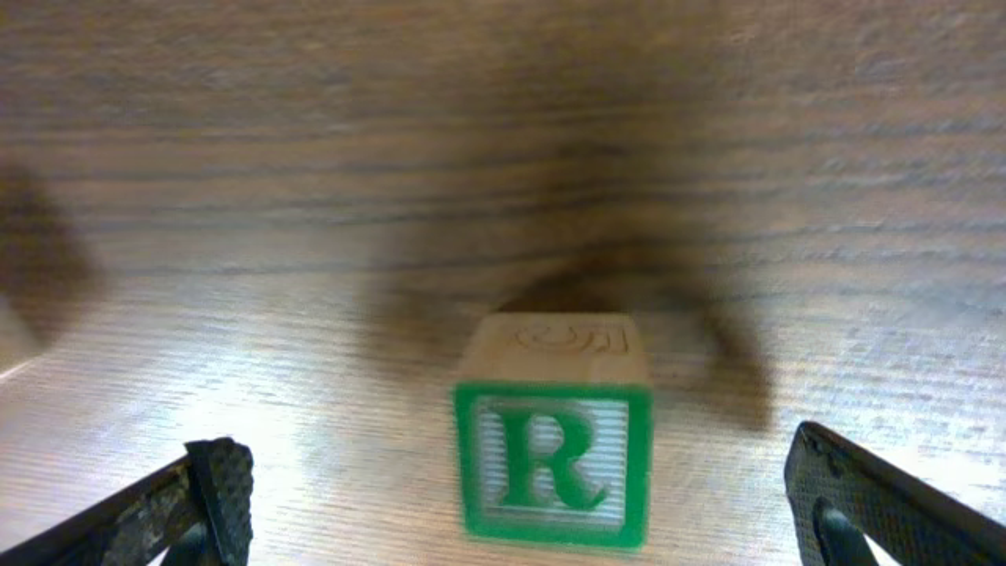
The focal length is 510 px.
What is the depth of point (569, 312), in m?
0.106
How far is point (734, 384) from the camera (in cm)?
10.5
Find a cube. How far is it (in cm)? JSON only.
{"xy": [554, 395], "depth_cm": 7.6}
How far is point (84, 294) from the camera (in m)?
0.124
